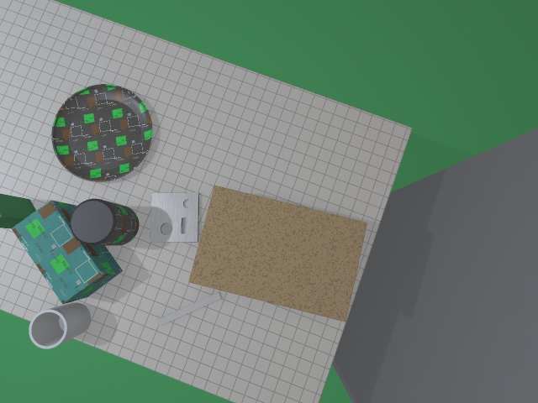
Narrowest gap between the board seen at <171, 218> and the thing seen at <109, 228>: 0.9 inches
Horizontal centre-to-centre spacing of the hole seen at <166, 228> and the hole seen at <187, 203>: 2.3 inches
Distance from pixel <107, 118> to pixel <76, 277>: 11.9 inches
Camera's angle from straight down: 7°
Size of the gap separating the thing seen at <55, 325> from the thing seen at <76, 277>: 0.5 inches
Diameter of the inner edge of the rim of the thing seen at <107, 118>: 7.2 inches
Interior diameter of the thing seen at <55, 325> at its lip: 2.1 inches
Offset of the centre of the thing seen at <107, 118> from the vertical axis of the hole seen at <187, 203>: 8.3 inches
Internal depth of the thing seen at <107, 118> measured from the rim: 0.5 inches
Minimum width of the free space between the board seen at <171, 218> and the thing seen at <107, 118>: 2.1 inches
